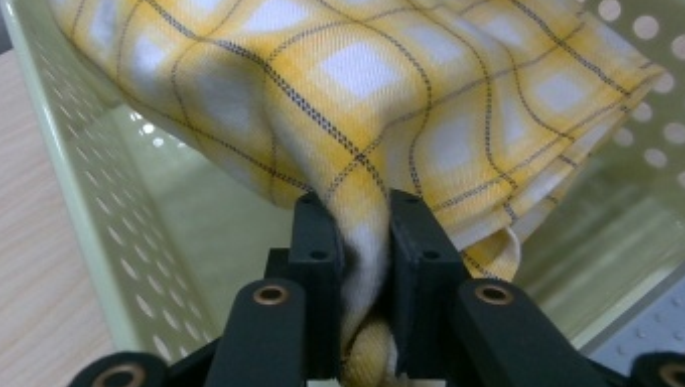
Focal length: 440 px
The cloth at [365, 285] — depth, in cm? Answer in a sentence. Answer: The camera sees the cloth at [365, 285] at a depth of 8.7cm.
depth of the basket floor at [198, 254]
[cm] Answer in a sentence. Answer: From the lens, the basket floor at [198, 254] is about 21.3cm away.
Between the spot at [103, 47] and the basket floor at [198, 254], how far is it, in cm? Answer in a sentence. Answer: The segment joining the basket floor at [198, 254] and the spot at [103, 47] has a length of 11.7cm.
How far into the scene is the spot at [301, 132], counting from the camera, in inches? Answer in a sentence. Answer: From where the picture was taken, the spot at [301, 132] is about 3.4in away.
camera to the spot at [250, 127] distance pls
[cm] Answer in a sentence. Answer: In this image, the depth of the spot at [250, 127] is roughly 9.7cm.
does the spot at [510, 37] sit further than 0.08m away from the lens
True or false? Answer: true
